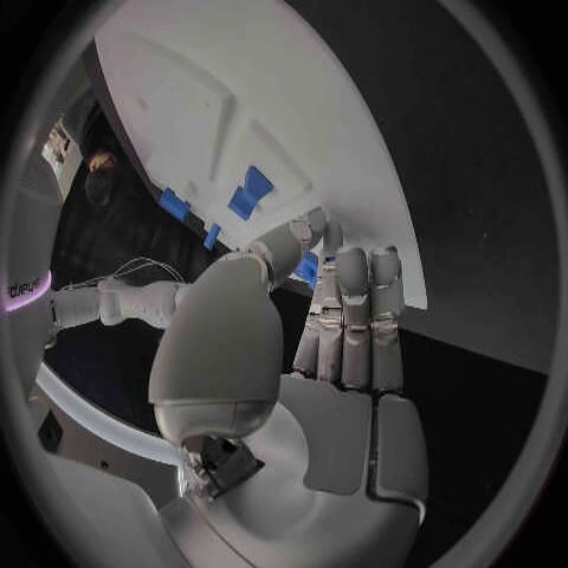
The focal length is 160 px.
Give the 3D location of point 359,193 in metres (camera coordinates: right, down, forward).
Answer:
(0.045, -0.045, 0.088)

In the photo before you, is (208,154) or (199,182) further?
(199,182)

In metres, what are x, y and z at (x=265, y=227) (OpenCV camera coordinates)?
(-0.025, -0.057, 0.195)

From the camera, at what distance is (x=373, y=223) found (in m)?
0.101

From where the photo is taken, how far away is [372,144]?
59 millimetres

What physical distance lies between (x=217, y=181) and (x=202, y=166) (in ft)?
0.075

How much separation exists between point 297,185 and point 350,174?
1.41 inches

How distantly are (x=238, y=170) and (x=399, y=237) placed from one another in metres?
0.130

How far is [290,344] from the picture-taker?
3.266 feet

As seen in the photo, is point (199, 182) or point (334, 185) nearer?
point (334, 185)

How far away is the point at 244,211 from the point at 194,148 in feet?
0.219

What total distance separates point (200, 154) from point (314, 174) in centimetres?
10.3

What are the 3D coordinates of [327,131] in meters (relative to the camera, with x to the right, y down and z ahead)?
(0.021, -0.061, 0.065)

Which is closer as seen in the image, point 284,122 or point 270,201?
point 284,122

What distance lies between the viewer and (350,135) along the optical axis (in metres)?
0.061

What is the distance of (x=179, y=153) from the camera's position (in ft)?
0.399

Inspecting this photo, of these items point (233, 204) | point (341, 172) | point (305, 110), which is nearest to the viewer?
point (305, 110)

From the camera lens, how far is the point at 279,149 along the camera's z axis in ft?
0.279

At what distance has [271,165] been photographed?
0.094m

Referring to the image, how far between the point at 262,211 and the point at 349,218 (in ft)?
0.275

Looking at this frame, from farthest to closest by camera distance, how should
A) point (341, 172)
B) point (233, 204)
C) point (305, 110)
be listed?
1. point (233, 204)
2. point (341, 172)
3. point (305, 110)

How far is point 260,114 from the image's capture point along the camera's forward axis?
0.068 metres

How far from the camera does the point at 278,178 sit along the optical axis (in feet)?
0.335
